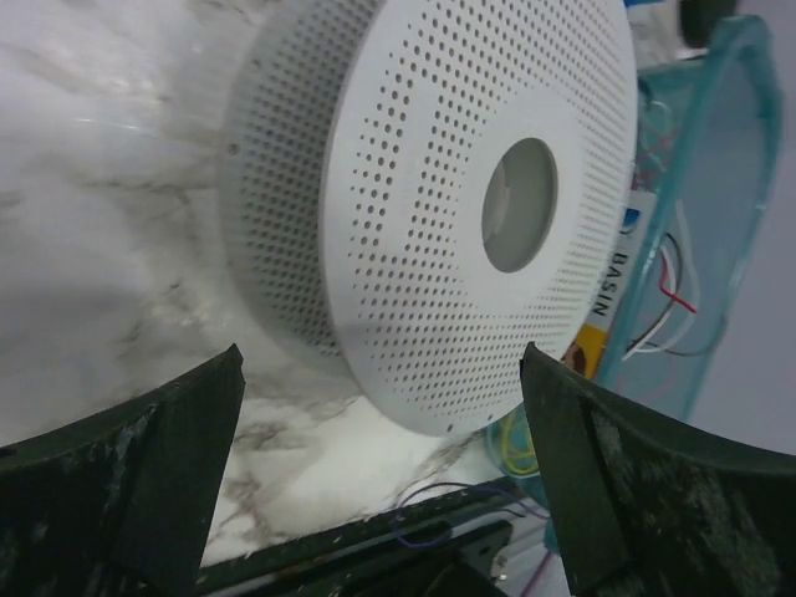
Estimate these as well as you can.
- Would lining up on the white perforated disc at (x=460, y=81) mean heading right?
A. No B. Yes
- B.
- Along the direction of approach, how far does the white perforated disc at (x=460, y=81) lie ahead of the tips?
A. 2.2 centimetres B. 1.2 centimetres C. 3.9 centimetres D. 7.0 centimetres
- D.
